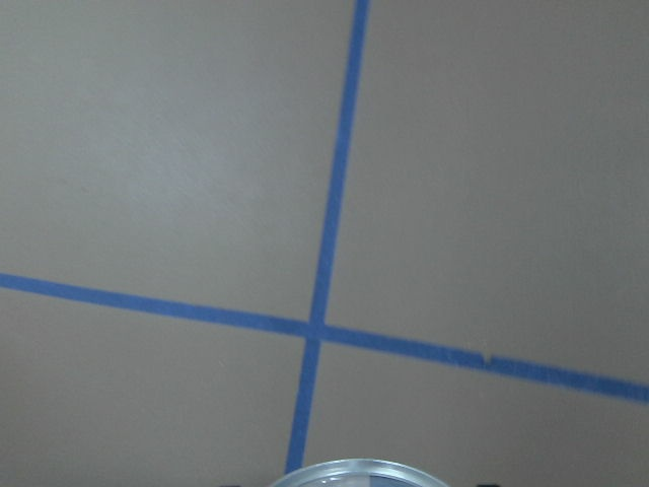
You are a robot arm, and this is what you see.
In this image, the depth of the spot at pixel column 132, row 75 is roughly 355 millimetres.
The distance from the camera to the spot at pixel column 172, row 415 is 304 millimetres.
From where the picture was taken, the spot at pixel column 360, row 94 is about 318 millimetres away.
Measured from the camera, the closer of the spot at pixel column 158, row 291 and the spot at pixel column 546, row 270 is the spot at pixel column 546, row 270.
